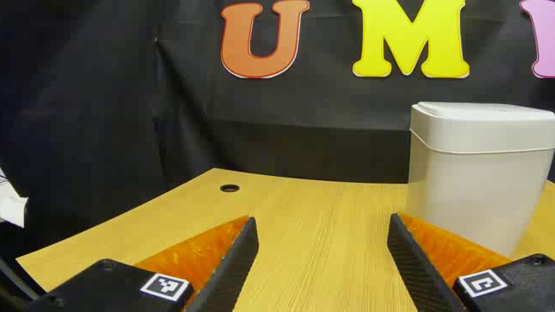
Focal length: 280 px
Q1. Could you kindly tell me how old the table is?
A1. Sorry, the photo can't show its age.

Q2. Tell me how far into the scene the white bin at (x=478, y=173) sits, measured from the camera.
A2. 0.244 metres

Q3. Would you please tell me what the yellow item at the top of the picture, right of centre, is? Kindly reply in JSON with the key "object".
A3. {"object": "yellow letter M"}

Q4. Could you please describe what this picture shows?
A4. A pair of black and orange gripper fingers faces a light wooden table with a white lidded container on the right, in front of a black backdrop decorated with colourful letters.

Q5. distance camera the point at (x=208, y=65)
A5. 0.797 metres

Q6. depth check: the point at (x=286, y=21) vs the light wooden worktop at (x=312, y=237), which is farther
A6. the point at (x=286, y=21)

